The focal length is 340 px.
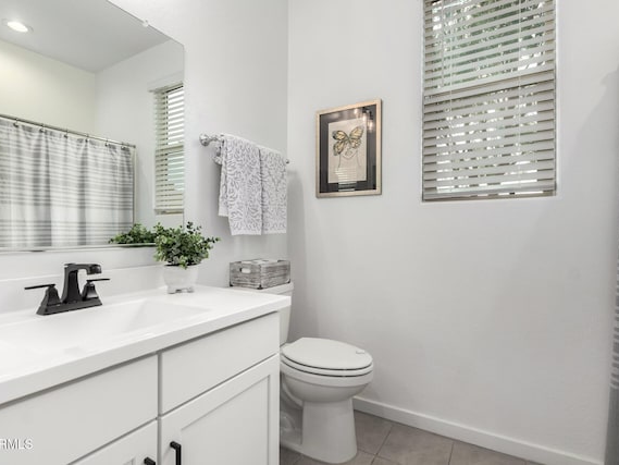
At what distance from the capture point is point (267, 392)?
3.87ft

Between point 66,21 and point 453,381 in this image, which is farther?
point 453,381

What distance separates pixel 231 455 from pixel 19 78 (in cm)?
130

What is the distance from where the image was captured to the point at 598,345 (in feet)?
4.91

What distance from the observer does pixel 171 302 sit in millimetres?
1166

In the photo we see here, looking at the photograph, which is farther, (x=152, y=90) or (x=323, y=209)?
(x=323, y=209)

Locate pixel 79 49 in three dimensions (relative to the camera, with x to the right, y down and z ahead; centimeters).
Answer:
(-79, -63, 118)

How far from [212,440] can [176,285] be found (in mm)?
581

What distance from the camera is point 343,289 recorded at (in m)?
2.07

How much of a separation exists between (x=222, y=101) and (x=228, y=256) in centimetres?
80

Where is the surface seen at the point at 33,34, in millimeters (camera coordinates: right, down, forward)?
(-868, -621, 1065)

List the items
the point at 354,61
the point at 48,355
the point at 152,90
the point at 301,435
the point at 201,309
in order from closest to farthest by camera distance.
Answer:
the point at 48,355
the point at 201,309
the point at 152,90
the point at 301,435
the point at 354,61

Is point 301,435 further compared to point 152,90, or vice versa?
point 301,435

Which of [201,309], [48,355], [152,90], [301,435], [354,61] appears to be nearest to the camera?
[48,355]

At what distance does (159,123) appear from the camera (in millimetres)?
1426

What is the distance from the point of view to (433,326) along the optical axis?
182 centimetres

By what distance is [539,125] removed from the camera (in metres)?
1.60

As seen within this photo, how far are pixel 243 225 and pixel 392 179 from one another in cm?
86

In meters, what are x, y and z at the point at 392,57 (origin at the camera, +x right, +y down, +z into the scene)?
(0.46, -0.97, 1.92)

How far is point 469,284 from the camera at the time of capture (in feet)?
5.70

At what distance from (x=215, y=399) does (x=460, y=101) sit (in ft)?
5.67

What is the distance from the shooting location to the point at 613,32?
1462 mm

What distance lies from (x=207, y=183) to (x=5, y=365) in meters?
1.16
